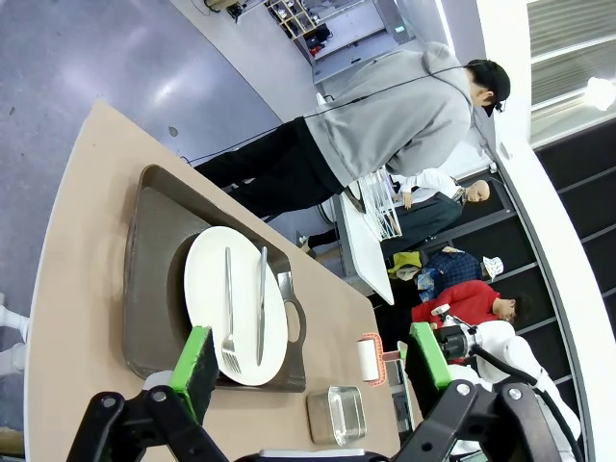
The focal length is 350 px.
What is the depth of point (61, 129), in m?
1.071
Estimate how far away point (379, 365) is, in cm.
82.0
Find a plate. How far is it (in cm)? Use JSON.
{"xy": [207, 290], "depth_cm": 47.9}
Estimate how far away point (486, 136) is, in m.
3.689
